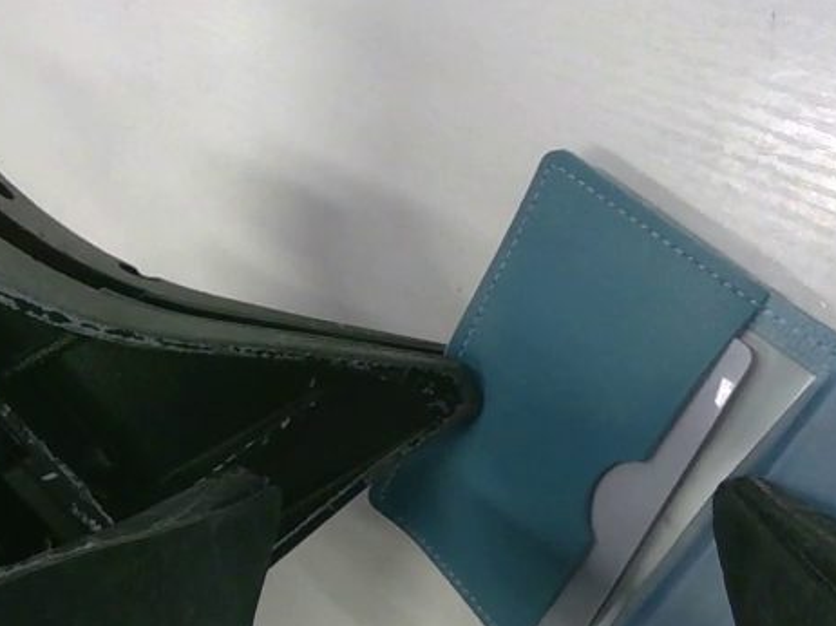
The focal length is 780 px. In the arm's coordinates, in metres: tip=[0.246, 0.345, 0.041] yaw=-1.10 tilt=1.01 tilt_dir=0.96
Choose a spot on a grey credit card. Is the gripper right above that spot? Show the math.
Grey credit card: at (632, 493)
Spot straight below the gripper: (582, 477)
Offset right in the picture ≈ 0.013 m
Offset up in the picture ≈ -0.002 m
Picture right, in the arm's axes = (cos(yaw), sin(yaw)) = (cos(-1.10), sin(-1.10)) = (0.454, -0.891)
Picture up, in the arm's axes = (-sin(yaw), cos(yaw)) = (0.891, 0.454)
Move = offset right * picture right + offset up * picture up = 0.013 * (0.454, -0.891) + (-0.002) * (0.891, 0.454) = (0.004, -0.012) m
Target = tip + move = (0.246, 0.345) + (0.004, -0.012) = (0.250, 0.333) m
Length of the move = sqrt(0.004^2 + (-0.012)^2) = 0.013 m
Lined up (within 0.02 m)? 0.013 < 0.02, so yes
